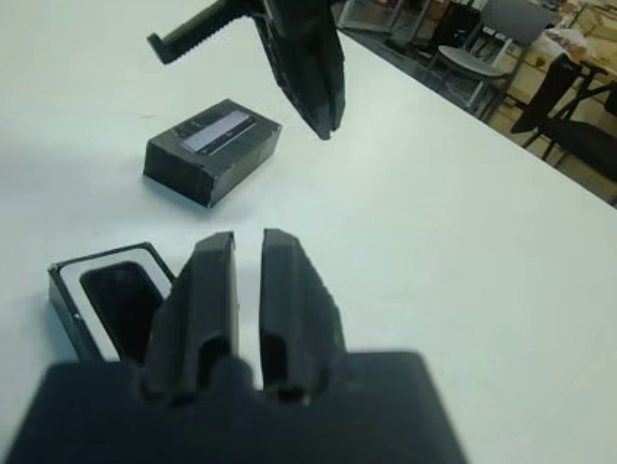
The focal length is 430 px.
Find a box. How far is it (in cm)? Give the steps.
Location: (209, 152)
Edge pixels: (187, 120), (240, 182)
Span in the image = √((240 - 187)² + (182 - 120)²) = 82 px
True span ≈ 5.8 cm
Distance = focal length · true span / span in the image = 430 · 5.8 / 82 = 30.4 cm
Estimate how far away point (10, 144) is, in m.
0.281
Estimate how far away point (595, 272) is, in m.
0.376
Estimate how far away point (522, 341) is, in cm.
27.8
